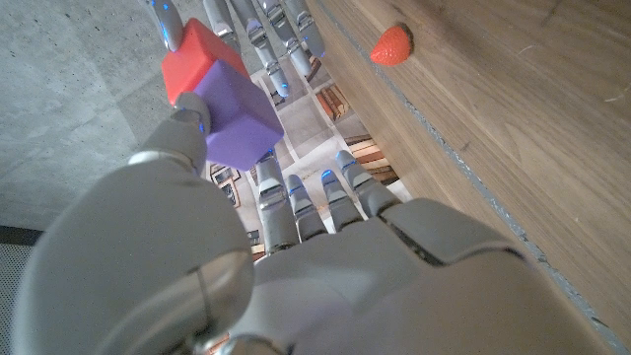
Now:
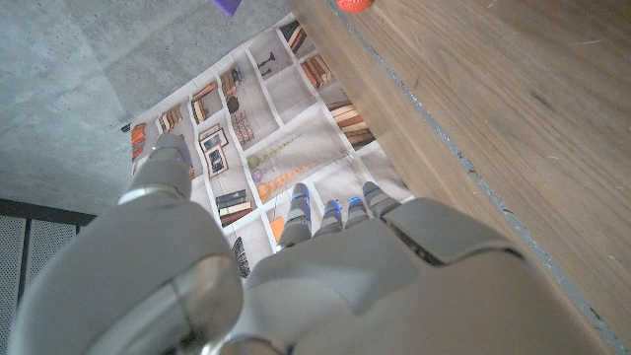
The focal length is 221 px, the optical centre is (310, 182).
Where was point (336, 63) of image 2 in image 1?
[354, 96]
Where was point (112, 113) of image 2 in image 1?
[124, 143]
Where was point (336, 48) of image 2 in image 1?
[357, 85]
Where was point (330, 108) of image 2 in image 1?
[349, 143]
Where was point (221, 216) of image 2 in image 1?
hidden
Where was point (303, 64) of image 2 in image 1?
[318, 94]
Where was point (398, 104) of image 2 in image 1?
[435, 157]
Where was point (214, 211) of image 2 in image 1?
hidden
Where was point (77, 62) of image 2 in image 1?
[91, 97]
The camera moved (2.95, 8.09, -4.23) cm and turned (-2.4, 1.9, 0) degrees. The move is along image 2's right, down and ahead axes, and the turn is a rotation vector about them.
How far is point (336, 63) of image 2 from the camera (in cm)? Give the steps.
Match in image 1: (354, 96)
Lens distortion: small, but non-square pixels can throw off triangulation
Depth by eye ~ 64.6 cm
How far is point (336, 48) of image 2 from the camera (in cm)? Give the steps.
Match in image 1: (357, 85)
Lens distortion: small, but non-square pixels can throw off triangulation
Depth by eye ~ 58.7 cm
